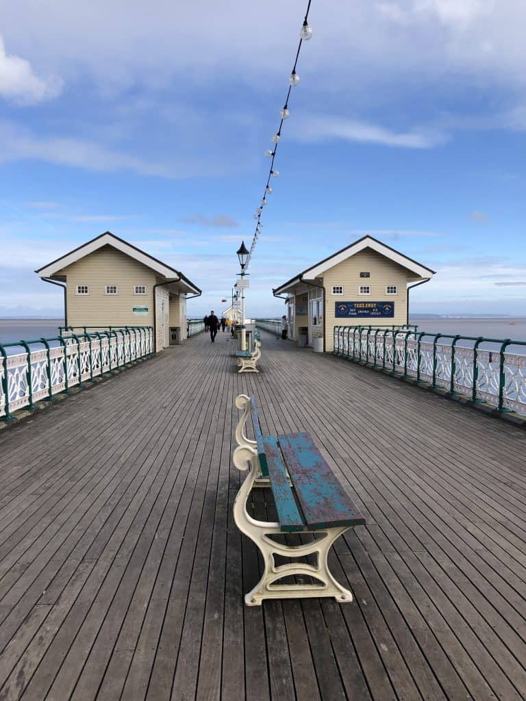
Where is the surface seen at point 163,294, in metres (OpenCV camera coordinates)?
(-4.48, -2.51, 21.69)

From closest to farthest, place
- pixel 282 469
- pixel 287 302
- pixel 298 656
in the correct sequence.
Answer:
pixel 298 656, pixel 282 469, pixel 287 302

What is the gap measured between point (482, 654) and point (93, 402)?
24.7ft

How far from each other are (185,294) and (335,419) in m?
24.9

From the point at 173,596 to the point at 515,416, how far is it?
5.91m

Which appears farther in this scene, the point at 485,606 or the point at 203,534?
the point at 203,534

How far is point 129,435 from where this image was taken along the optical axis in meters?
6.18

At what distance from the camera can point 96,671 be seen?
6.85ft

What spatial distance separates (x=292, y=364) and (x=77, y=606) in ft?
41.6

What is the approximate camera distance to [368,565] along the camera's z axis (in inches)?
116

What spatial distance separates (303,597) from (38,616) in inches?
54.2

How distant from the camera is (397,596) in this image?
2.63 metres

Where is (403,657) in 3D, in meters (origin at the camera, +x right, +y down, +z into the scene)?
(0.63, 1.38, 2.17)

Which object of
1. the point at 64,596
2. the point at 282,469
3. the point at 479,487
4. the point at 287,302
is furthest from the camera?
the point at 287,302

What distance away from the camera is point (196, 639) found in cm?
229

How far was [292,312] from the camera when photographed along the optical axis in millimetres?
28859

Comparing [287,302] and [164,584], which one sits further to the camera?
[287,302]

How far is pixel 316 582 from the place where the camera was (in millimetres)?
2793

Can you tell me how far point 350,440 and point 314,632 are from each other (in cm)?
367

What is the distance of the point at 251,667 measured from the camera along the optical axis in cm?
212

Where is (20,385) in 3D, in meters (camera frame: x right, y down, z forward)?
(-3.68, 0.54, 7.34)

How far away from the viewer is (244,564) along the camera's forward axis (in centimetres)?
296
